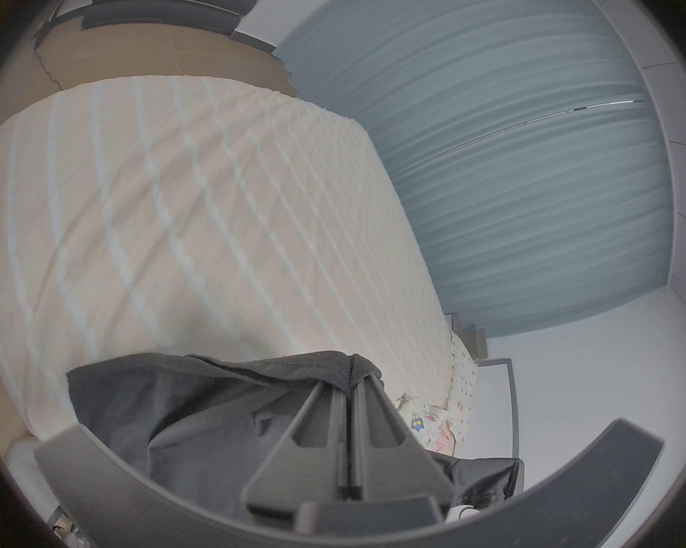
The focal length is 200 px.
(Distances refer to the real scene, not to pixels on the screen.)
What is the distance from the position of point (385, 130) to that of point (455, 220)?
827 mm

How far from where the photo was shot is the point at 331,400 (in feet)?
0.226

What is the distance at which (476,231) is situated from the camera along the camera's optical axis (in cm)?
124.1

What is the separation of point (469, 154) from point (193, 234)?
1.494 m

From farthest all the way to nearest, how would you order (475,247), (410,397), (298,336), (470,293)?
(470,293) > (475,247) > (410,397) > (298,336)

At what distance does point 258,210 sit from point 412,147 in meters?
1.303

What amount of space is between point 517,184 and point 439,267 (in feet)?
2.829

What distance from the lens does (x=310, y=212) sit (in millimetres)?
437

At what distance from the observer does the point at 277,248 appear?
0.344m

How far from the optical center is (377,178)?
2.900 feet

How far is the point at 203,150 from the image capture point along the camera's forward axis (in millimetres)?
250

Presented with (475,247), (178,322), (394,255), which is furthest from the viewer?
(475,247)

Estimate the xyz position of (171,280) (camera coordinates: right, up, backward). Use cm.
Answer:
(-21.3, -0.9, -19.8)

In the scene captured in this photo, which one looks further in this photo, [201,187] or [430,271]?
[430,271]

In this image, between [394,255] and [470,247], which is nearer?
[394,255]

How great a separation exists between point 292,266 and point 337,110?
153.2 centimetres

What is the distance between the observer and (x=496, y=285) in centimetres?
135.0

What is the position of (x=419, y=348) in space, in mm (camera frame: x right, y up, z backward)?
(323, -319, -776)

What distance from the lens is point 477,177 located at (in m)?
1.065

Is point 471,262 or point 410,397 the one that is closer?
point 410,397

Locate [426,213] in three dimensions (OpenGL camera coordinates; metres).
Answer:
(0.624, 0.450, -1.352)

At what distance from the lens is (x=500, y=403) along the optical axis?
3.271ft

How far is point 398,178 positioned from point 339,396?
4.939 feet
